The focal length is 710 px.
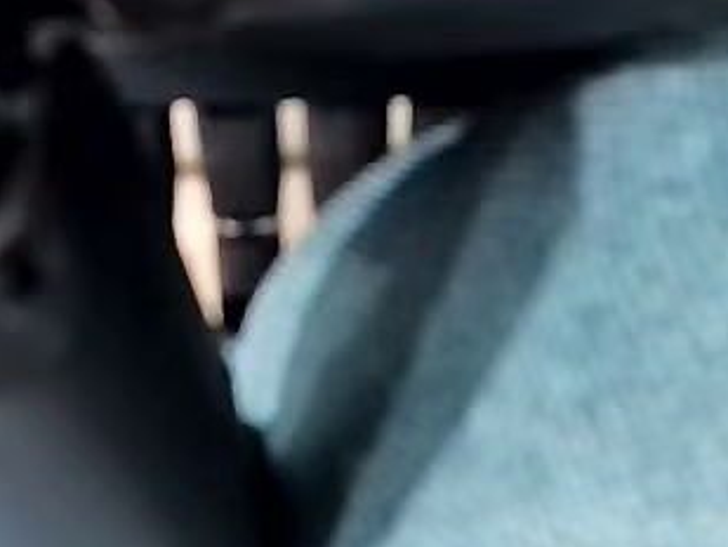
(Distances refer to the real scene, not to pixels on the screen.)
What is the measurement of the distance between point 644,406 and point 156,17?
0.058 m

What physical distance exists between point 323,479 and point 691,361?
0.139ft

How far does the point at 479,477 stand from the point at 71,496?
41 millimetres

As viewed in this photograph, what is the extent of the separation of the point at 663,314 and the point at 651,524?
0.065 feet

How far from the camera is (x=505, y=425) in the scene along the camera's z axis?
0.253 feet

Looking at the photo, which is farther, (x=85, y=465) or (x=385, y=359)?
(x=385, y=359)

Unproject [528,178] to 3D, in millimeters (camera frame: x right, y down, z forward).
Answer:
(20, -11, 85)

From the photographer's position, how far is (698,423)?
0.220 ft

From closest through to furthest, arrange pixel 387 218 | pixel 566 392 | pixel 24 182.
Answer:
pixel 24 182
pixel 566 392
pixel 387 218

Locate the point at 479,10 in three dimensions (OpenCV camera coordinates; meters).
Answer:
(0.010, -0.023, 0.061)

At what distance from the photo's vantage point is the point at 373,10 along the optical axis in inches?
2.34

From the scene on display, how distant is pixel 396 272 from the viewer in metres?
0.091

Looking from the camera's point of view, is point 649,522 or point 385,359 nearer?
point 649,522

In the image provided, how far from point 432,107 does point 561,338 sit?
0.114 ft

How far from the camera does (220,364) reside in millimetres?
76

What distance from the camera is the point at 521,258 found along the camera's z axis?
3.24 inches

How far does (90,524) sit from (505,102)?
0.224 feet

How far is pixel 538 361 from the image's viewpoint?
7.7 cm

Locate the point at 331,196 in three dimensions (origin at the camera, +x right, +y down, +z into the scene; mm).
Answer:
(-6, -14, 124)

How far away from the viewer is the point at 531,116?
89 mm

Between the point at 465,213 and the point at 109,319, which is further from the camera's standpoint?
the point at 465,213

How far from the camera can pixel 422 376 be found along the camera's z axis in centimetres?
8.4

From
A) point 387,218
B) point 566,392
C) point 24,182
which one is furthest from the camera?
point 387,218
